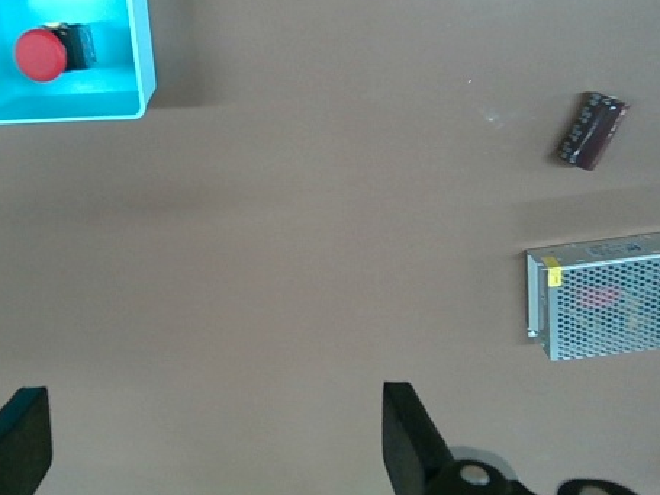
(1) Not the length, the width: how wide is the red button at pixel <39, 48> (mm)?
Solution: 38 mm.
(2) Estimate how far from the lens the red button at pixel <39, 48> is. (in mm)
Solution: 412 mm.
